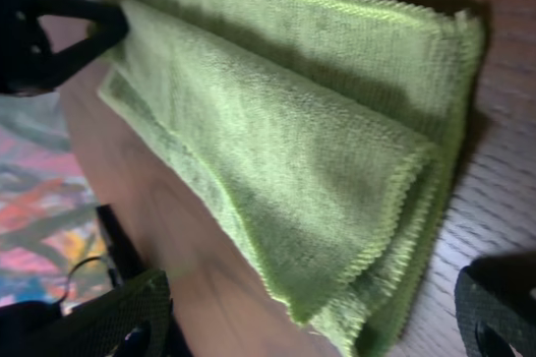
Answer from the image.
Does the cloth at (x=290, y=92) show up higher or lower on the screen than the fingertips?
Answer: Higher.
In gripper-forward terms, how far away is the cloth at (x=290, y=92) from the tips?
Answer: ~43 mm.
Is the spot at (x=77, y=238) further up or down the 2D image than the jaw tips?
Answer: Up.
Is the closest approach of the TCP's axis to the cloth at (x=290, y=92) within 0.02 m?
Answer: No.
